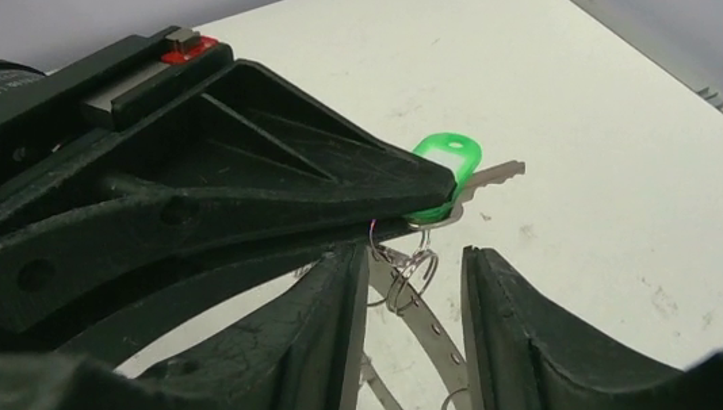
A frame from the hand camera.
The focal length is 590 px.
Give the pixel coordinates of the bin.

No bin in view, so I can't say.

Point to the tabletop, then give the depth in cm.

(614, 133), 55.9 centimeters

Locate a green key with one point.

(447, 157)

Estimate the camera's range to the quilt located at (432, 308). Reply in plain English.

No quilt in view, so I can't say.

